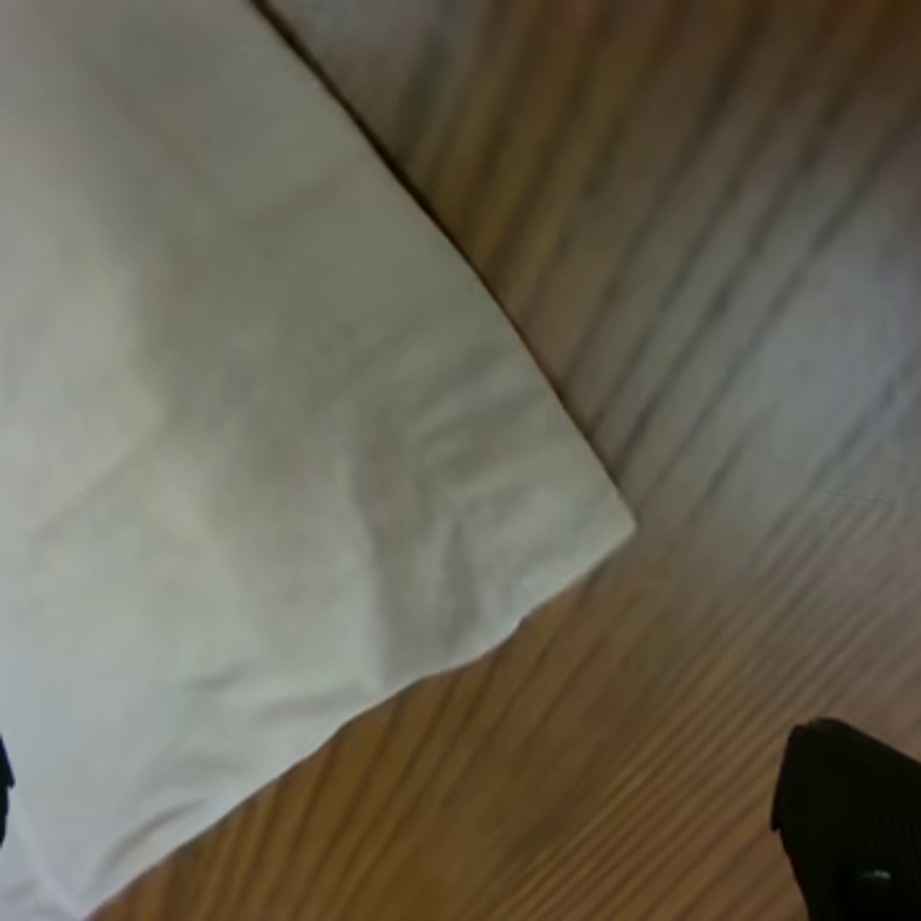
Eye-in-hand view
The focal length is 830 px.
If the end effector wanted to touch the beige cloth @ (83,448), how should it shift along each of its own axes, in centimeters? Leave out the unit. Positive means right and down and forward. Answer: [-6.4, -0.1, 8.5]
